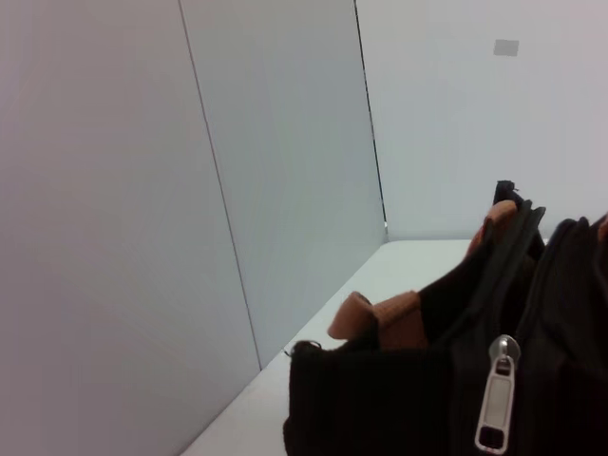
the point at x=60, y=172 depth estimate	15.2 inches
the point at x=250, y=178 depth	23.0 inches
range to the point at x=295, y=95	26.4 inches
depth to the point at x=258, y=268	23.5 inches
